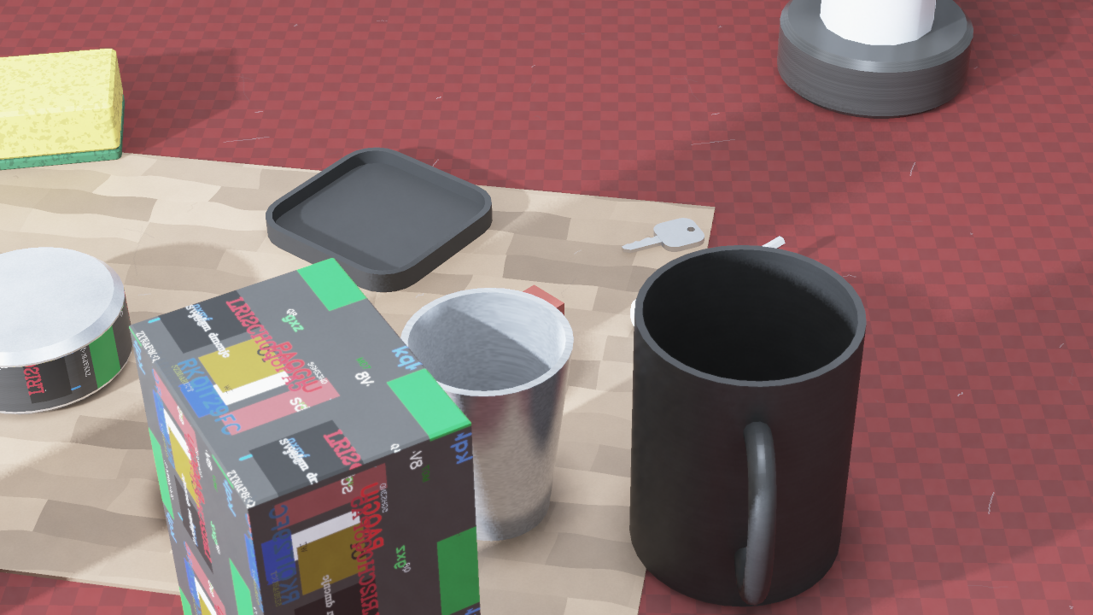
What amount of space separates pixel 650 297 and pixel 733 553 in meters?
0.10

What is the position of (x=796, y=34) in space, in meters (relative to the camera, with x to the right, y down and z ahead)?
(0.136, -0.148, 0.999)

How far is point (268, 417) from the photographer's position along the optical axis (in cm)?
54.3

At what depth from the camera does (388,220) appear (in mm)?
915

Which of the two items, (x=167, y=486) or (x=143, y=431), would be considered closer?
(x=167, y=486)

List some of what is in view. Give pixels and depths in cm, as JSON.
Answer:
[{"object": "cup", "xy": [506, 420], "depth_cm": 69.2}, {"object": "mug", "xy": [743, 422], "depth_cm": 65.4}]

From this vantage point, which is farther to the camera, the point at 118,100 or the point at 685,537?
the point at 118,100

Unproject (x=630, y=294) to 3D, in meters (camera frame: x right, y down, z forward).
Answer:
(0.040, -0.006, 0.870)

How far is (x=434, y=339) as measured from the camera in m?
0.73

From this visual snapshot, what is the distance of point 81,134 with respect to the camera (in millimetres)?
954

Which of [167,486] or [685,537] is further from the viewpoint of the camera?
[685,537]

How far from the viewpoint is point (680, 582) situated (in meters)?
0.71

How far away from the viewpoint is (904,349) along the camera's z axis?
2.748ft

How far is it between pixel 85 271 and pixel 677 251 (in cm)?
28.0

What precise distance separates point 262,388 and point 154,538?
0.708ft

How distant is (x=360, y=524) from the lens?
54.0 centimetres

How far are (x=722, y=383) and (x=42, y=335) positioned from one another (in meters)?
0.32

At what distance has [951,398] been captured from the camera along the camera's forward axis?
0.81 m
